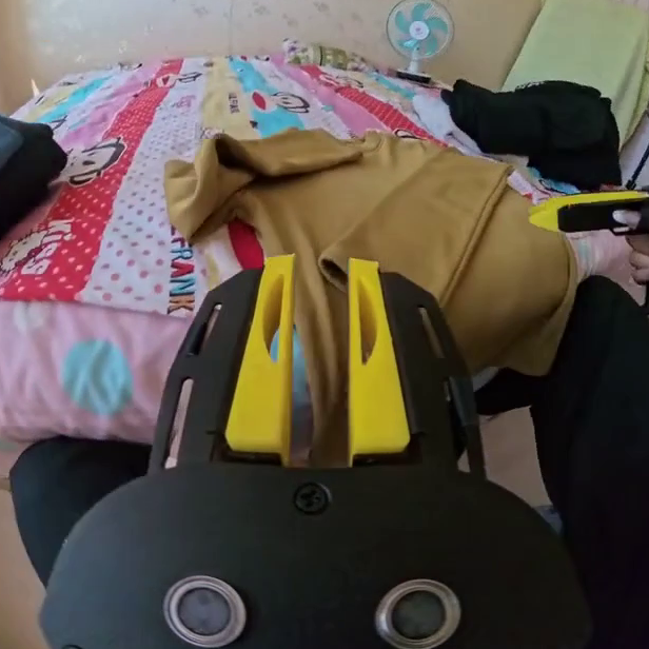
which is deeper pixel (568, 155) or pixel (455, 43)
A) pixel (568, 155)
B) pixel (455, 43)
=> B) pixel (455, 43)
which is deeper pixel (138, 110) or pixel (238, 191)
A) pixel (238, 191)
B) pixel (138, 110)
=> B) pixel (138, 110)
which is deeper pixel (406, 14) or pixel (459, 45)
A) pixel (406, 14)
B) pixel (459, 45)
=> B) pixel (459, 45)
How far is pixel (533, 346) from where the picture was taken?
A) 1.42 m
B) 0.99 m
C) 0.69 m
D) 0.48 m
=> D) 0.48 m
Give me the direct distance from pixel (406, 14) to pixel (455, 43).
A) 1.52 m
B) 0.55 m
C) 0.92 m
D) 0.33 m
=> B) 0.55 m
